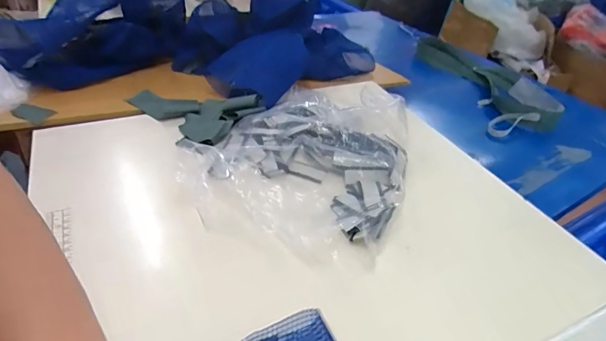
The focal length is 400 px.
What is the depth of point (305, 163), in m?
0.462
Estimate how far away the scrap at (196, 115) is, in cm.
56.0
